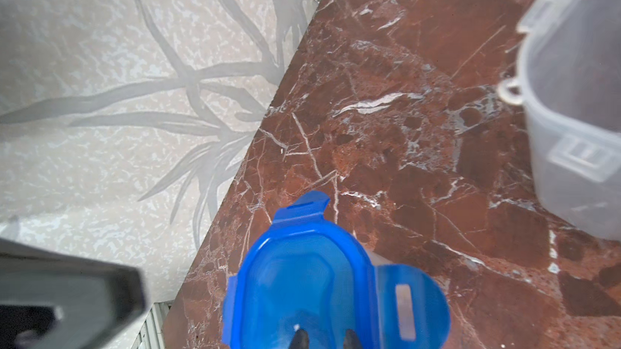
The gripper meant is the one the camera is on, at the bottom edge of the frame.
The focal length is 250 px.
How far should the end effector advance along its axis to be level with the blue lid at (x=304, y=283) (m)?
=> 0.027m
hand lined up w/ the blue lid at (x=304, y=283) to within 0.023m?
=> Yes
